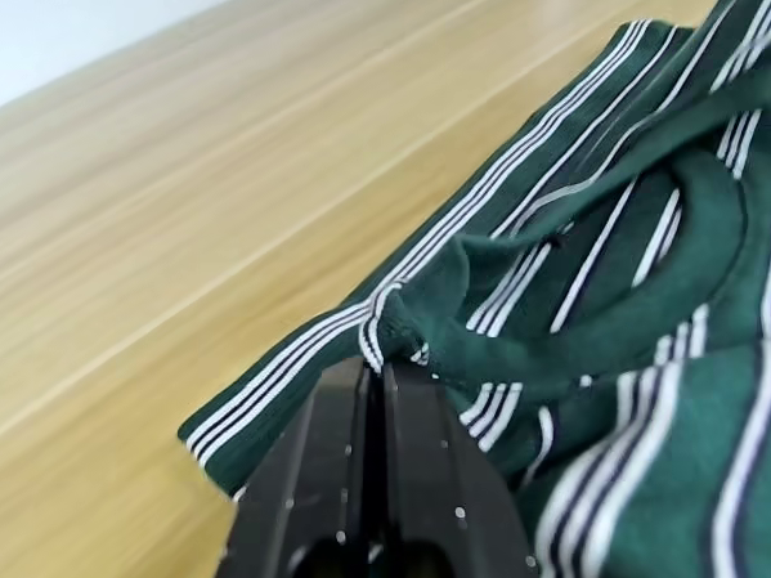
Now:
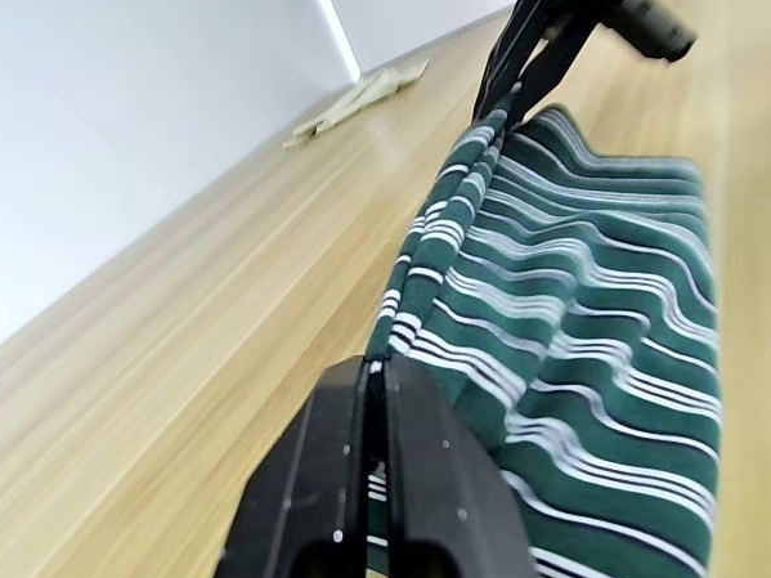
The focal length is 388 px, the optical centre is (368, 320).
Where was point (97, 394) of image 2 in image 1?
[195, 169]
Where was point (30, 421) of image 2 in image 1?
[98, 179]
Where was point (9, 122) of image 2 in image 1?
out of view
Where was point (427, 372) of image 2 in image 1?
on the gripper
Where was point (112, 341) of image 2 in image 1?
[215, 110]
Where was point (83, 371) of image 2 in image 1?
[173, 137]
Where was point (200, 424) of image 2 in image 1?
[381, 252]
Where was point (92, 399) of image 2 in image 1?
[188, 174]
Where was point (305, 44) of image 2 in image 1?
out of view
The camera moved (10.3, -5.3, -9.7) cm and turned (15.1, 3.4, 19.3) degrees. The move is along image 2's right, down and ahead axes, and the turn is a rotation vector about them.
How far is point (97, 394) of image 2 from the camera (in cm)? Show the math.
In image 1: (195, 169)
Lens distortion: small
With the camera's turn undone = (195, 169) rotated by (-15.1, -3.4, -19.3) degrees = (152, 340)
Parallax in x = 152 - 97 = 55 px
Pixels from centre = 152 - 368 = -216 px
Depth = (focal length × move right - pixels from centre × move ahead) / parallax = (388 × 10.3 - (-216) × (-9.7)) / 55 = (3996.4 - 2095.2) / 55 = 1901.2 / 55 = 34.6 cm
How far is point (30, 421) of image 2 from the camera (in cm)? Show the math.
In image 1: (98, 179)
Lens distortion: small
With the camera's turn undone = (98, 179) rotated by (-15.1, -3.4, -19.3) degrees = (56, 382)
Parallax in y = 382 - 421 = -39 px
Pixels from centre = 382 - 320 = 62 px
Depth = (focal length × move down - pixels from centre × move ahead) / parallax = (388 × (-5.3) - 62 × (-9.7)) / (-39) = (-2056.4 - (-601.4)) / (-39) = -1455 / (-39) = 37.3 cm
